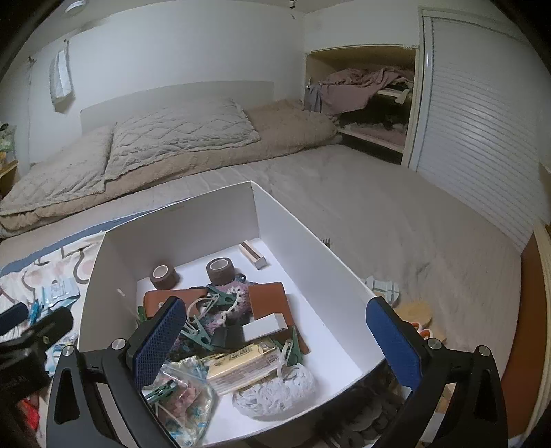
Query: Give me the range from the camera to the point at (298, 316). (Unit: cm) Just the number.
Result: 26.8
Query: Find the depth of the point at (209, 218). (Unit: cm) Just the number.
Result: 33.6
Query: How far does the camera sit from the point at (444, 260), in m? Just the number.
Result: 0.374
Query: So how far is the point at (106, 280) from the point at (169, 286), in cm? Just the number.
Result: 10.9
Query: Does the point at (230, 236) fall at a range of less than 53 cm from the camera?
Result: Yes
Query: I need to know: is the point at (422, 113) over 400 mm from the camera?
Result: Yes
